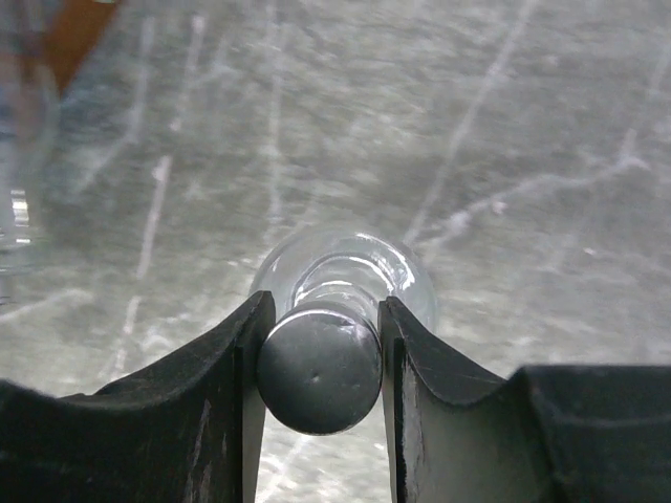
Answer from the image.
Input: Has pixel [387, 180] got more than 9 in of space between it and the camera? (yes/no)
Output: yes
Input: So how far away from us is pixel [555, 254] in this picture (inches)?
Output: 13.5 in
Input: What distance separates pixel [483, 178] from the camera (inches)?
Output: 13.6 in
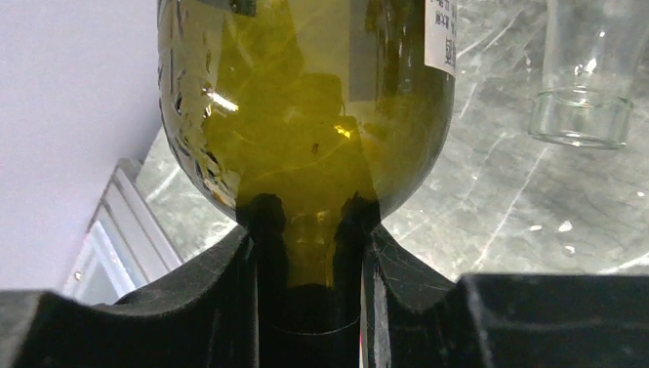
Input: Has pixel [353, 186] got more than 3.1 in of space between it and the camera? (yes/no)
Output: yes
Input: So how far away from us is pixel [399, 275] in this picture (inches)?
Output: 3.5 in
Input: What distance separates pixel [163, 233] from the camera (inches)?
Output: 15.2 in
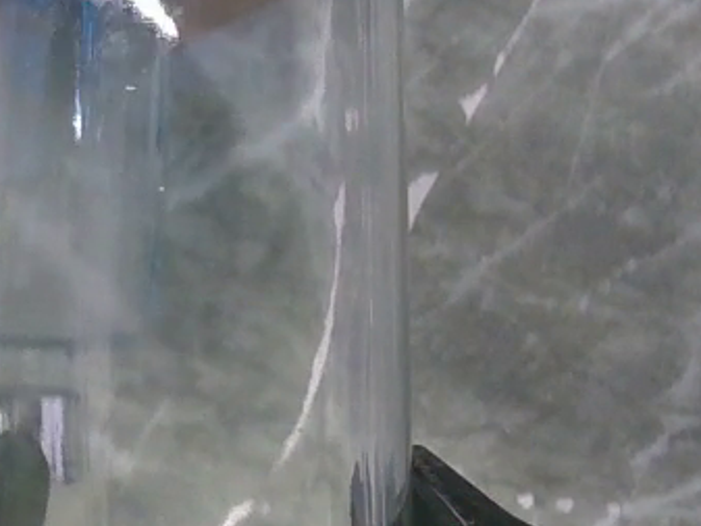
Input: Has pixel [464, 173] got more than 5 in of space between it and the camera? (yes/no)
Output: yes
Input: So how far away from us is pixel [248, 150] in this picture (inches)?
Output: 4.6 in
Input: What distance separates pixel [562, 267] from the camera (inches)?
Output: 10.6 in
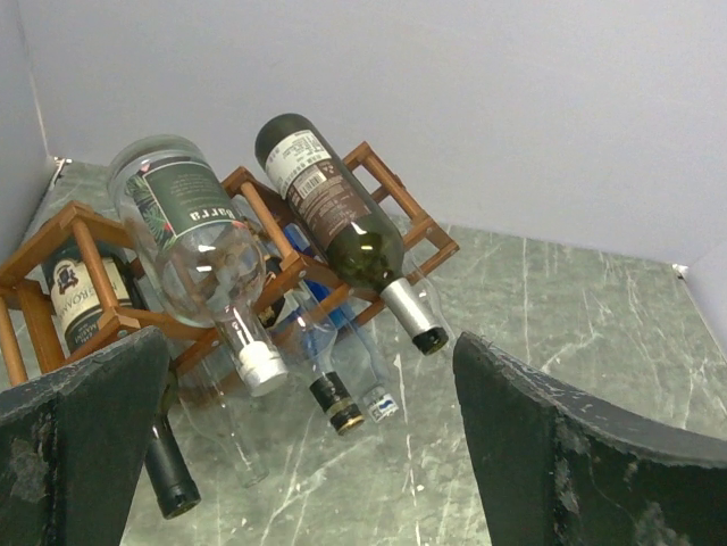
Input: Has pixel [222, 474] got more than 40 in of space between it and the camera? (yes/no)
Output: no
Input: So how far away from us is pixel [257, 424] in this picture (inches)?
Output: 22.2 in
Input: What distance separates pixel [95, 121] from the camera (inches)?
Output: 27.1 in
